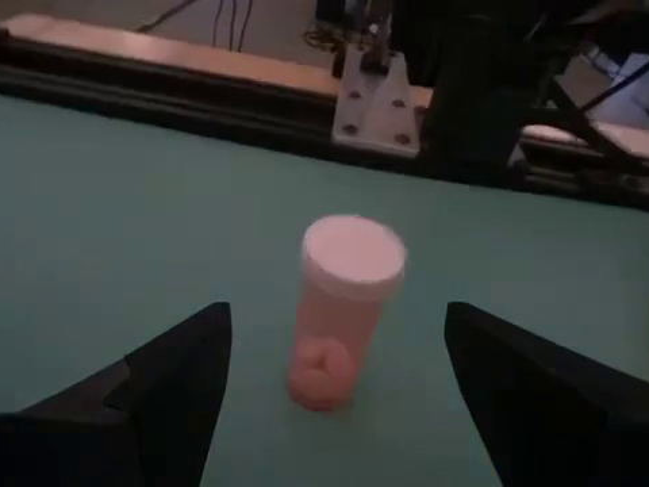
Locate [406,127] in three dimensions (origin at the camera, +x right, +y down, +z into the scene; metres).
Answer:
(0.048, -0.068, 0.261)

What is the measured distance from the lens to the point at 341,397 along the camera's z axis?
0.134m

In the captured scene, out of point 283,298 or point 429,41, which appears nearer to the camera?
point 283,298

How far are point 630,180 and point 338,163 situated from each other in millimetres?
173

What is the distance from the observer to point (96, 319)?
0.149 m

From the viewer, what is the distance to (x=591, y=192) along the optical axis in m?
0.260

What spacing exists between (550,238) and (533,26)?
4.07 inches

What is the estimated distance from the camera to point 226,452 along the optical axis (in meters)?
0.121

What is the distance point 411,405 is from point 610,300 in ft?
0.344

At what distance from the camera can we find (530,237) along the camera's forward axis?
22.0 cm

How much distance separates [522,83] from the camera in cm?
23.1

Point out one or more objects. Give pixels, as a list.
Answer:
- pink bottle [340,332]

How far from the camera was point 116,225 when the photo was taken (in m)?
0.190

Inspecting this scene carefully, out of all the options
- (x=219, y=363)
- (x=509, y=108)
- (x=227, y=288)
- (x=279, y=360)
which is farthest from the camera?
(x=509, y=108)

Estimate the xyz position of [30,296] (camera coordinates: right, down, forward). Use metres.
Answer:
(-0.107, 0.019, 0.152)

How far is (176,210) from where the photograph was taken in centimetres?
20.3

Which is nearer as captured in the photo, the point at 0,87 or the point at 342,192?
the point at 342,192

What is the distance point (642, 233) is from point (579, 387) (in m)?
0.219
